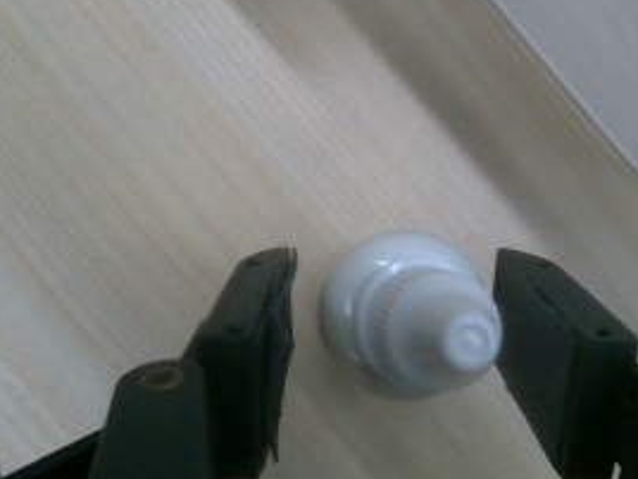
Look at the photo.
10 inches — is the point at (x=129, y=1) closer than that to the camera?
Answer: yep
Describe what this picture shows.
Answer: A robot gripper's two black jaws are open around a small whitish bottle with a ribbed cap, seen from above on a light wood-grain surface.
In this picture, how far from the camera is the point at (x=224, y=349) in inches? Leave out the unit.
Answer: 2.8
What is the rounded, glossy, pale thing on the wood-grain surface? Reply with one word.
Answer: bottle
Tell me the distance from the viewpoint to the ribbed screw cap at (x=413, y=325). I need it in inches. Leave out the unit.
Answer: 4.0
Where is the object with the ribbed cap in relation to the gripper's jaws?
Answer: between the two jaws
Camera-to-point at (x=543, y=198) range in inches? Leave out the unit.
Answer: 5.6
